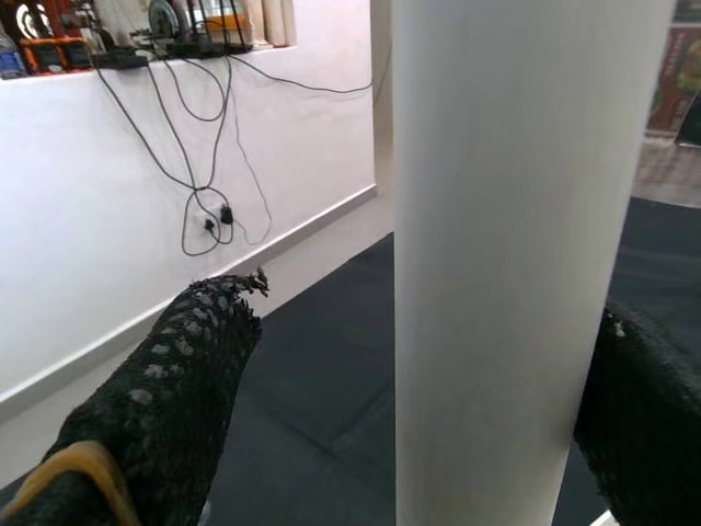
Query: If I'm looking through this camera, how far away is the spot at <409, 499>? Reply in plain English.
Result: The spot at <409, 499> lies at roughly 9cm from the camera.
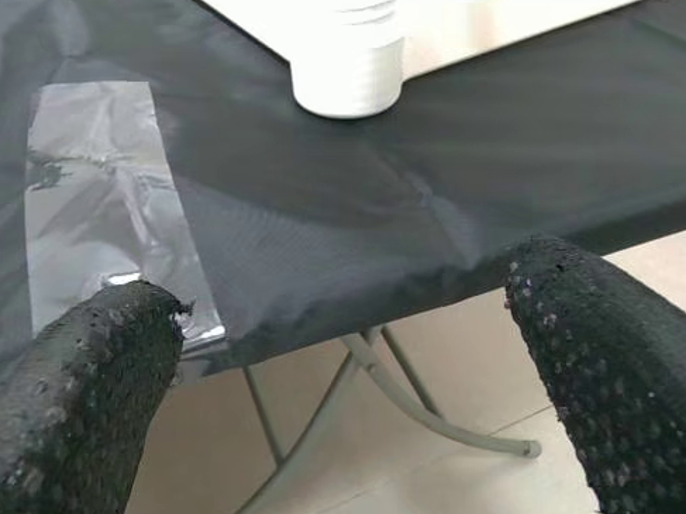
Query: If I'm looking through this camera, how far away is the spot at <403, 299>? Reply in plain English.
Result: The spot at <403, 299> lies at roughly 18cm from the camera.
